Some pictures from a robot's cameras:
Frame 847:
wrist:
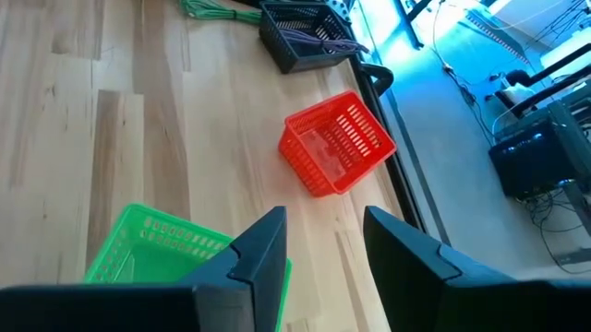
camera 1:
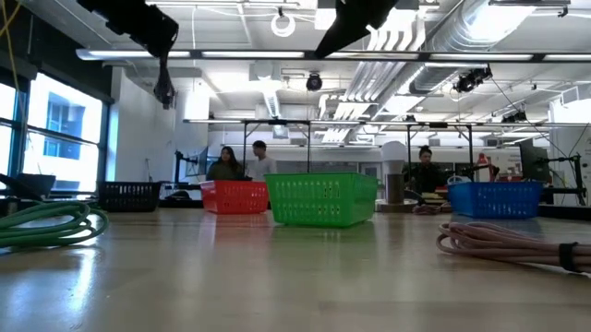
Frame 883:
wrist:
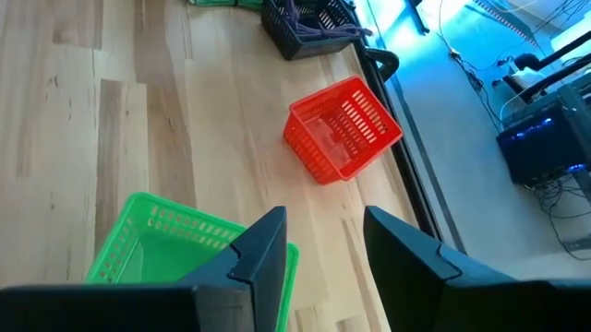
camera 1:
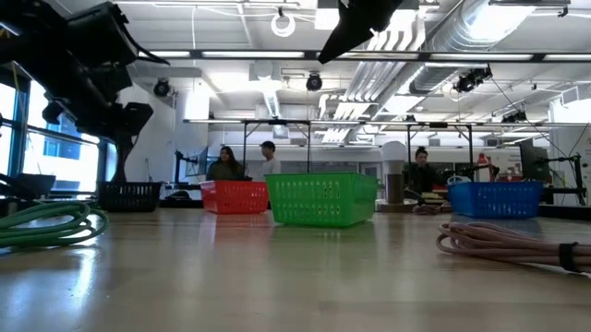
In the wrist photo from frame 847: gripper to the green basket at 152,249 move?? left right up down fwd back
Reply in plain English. 14.8 cm to the left, 11.2 cm down and 13.5 cm forward in the hand's frame.
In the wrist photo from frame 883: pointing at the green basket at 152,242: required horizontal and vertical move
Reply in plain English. 14.7 cm to the left and 10.5 cm down in the tool frame.
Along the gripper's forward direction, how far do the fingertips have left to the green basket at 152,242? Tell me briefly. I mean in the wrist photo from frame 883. 13.5 cm.
